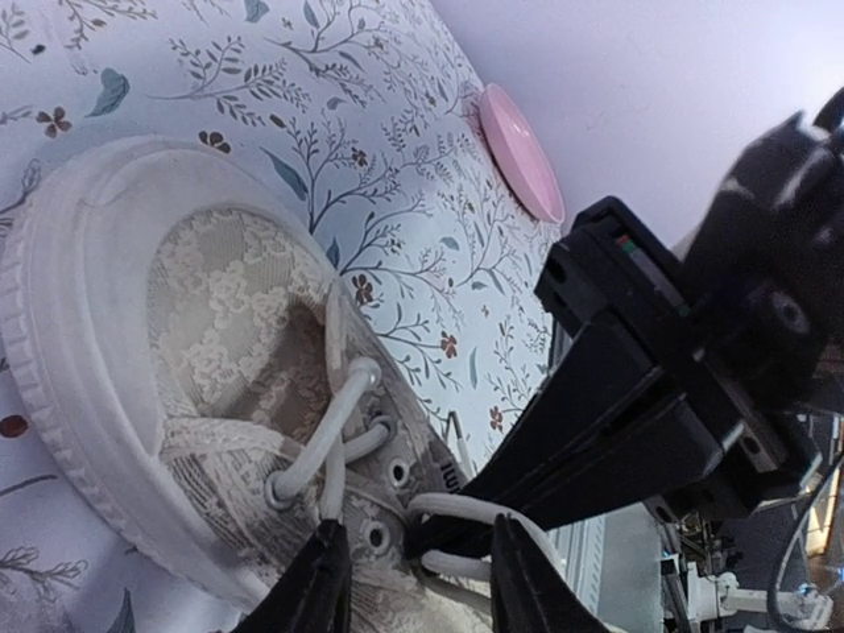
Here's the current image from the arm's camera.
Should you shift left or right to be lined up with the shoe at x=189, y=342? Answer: left
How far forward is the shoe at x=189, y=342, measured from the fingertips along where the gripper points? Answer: ~1.6 cm
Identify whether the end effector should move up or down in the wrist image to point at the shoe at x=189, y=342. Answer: up
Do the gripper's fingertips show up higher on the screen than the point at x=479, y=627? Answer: yes
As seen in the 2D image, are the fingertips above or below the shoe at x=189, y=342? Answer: below
